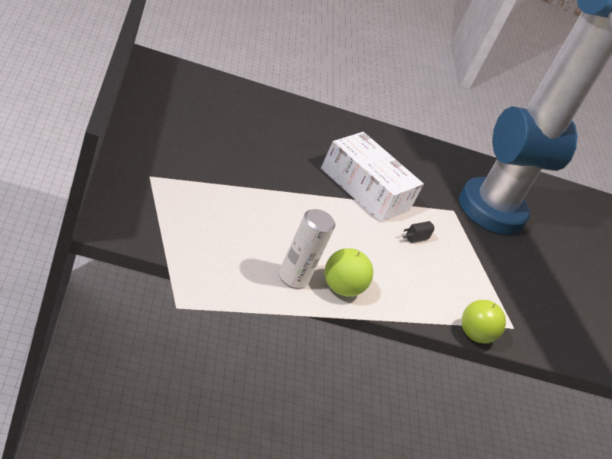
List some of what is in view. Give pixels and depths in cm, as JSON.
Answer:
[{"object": "plug", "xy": [419, 231], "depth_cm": 183.7}]

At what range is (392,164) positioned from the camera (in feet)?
6.25

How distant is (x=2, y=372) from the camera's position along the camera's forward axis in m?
2.19

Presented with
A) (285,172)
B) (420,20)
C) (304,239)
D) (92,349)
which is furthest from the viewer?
(420,20)

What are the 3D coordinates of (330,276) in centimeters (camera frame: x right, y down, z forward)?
(3.9, 7.7, 164.4)

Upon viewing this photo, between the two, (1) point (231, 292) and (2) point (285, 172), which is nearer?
(1) point (231, 292)

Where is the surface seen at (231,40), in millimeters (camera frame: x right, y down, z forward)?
(-269, -683, 3627)

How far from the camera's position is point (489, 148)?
367.6cm

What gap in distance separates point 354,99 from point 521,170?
1.75 m

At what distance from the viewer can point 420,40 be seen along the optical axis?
4.17 metres

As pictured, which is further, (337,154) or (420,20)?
(420,20)

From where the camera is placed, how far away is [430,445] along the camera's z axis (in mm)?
2464

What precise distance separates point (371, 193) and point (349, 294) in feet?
0.93

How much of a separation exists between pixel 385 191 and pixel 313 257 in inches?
11.60

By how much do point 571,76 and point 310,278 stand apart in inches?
23.60

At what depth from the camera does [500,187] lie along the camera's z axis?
194.9 cm

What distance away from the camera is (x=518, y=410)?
266.9cm

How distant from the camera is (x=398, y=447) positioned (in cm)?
242.3
